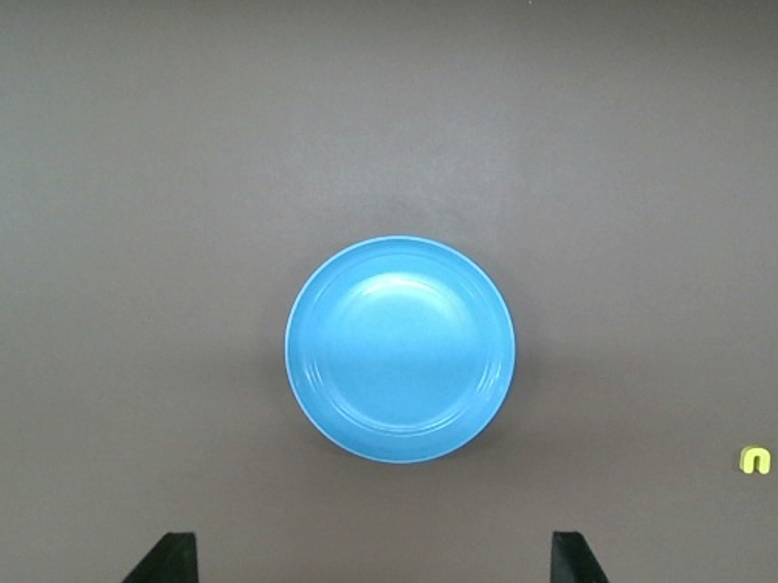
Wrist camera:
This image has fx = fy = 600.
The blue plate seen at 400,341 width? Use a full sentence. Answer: The blue plate seen at 400,341 measures 20 cm across.
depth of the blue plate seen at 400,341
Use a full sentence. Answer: From the look of it, the blue plate seen at 400,341 is 53 cm from the camera.
